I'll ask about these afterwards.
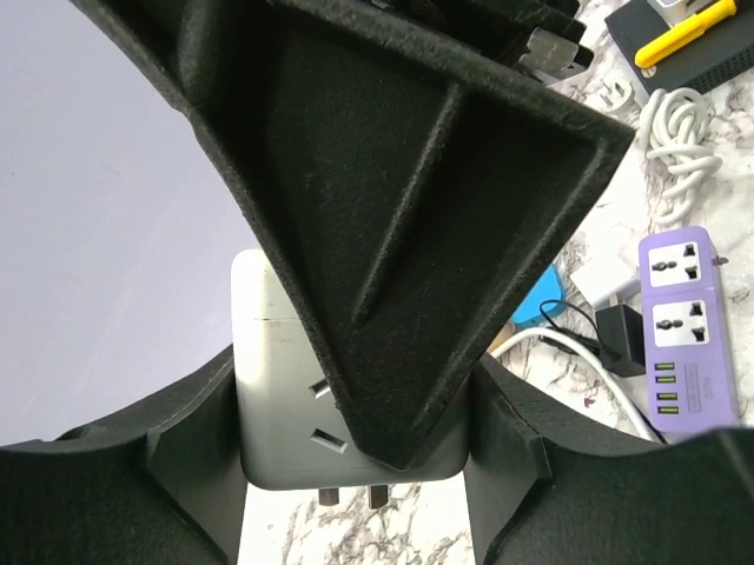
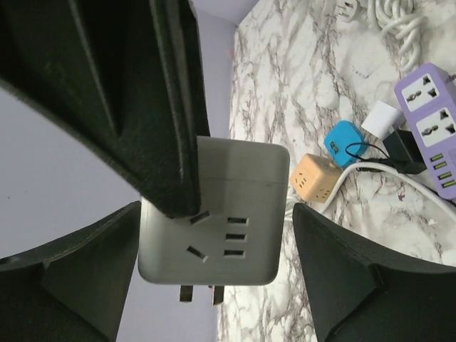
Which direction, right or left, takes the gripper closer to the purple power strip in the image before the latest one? right
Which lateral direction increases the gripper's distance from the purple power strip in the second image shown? left
